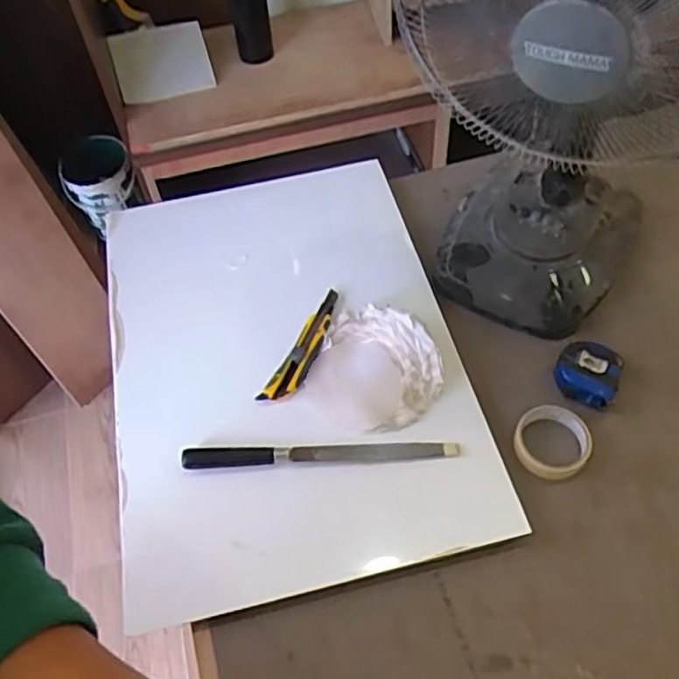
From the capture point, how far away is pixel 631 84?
625 mm

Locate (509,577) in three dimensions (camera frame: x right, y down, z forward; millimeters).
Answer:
(188, 263, 742)

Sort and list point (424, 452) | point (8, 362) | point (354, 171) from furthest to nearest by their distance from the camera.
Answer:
point (8, 362), point (354, 171), point (424, 452)

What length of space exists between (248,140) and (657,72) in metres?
1.161

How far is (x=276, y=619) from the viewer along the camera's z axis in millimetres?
720

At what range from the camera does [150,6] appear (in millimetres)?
1765

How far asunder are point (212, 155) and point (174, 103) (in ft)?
1.503

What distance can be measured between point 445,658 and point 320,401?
0.330 metres

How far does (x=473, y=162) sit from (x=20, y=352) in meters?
1.041

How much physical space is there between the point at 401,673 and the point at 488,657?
98mm

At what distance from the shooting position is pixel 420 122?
5.431 ft

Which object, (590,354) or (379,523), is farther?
(590,354)

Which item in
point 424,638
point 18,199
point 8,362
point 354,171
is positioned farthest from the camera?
point 8,362

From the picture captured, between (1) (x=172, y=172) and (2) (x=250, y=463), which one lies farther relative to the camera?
(1) (x=172, y=172)

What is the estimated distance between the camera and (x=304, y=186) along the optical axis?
1123 mm

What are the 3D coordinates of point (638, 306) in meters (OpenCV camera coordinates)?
(0.405, -0.044, 0.912)

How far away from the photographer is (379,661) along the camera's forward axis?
695 mm

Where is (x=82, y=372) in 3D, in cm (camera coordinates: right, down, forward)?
(-59.5, 7.6, 156.0)

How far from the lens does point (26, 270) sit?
4.452ft

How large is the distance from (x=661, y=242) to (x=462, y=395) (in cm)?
39.5

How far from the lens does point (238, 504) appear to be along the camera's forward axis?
2.567 feet

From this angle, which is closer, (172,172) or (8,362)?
(8,362)

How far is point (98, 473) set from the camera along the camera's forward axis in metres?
1.504
